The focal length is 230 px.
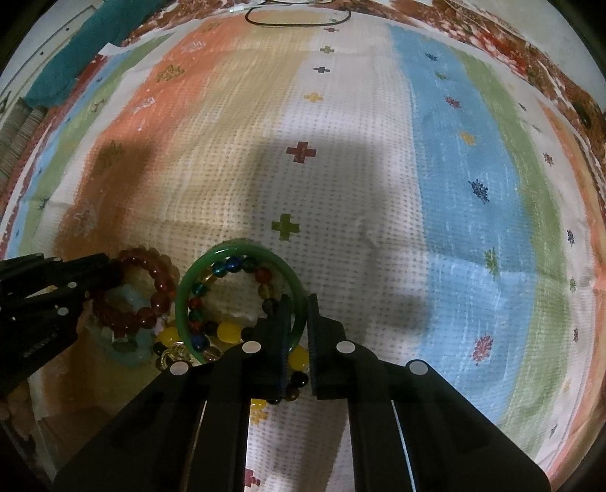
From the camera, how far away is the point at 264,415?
0.351 ft

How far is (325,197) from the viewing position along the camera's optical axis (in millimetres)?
139

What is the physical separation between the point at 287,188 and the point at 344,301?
76mm

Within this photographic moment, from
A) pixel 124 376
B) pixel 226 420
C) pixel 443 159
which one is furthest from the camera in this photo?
pixel 443 159

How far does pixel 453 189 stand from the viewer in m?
0.139

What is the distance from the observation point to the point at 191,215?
14.1 cm

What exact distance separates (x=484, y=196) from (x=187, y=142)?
241 millimetres

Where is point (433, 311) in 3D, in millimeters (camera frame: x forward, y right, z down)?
(115, 75, 36)

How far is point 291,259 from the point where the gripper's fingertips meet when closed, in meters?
0.031

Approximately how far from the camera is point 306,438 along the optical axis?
101mm

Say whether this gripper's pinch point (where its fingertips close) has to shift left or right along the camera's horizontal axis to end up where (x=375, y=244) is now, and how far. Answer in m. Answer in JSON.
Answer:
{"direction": "right", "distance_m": 0.040}

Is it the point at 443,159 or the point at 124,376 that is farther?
the point at 443,159

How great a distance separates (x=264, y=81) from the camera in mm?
177

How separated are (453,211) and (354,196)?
0.233 feet

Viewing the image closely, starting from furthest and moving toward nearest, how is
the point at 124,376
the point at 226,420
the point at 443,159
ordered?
the point at 443,159
the point at 124,376
the point at 226,420

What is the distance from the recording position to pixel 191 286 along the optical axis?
0.401ft

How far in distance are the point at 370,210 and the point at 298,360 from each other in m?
0.095

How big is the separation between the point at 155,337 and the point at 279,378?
4.08 inches

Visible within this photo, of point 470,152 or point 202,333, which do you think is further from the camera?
point 470,152

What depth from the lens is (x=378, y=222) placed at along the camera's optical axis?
132mm

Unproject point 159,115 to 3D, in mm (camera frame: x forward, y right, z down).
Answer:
(171, -141, -131)

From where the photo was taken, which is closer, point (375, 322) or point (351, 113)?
point (375, 322)

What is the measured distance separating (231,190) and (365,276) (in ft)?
0.324

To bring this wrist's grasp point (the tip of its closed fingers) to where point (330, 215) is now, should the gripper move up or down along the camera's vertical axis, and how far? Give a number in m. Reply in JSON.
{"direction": "up", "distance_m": 0.055}

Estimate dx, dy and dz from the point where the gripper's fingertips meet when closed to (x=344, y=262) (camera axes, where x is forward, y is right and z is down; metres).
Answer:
(-0.002, 0.022, -0.029)

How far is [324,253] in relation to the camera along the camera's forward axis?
0.425 feet

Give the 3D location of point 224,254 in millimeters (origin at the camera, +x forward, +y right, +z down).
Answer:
(125, -43, 4)
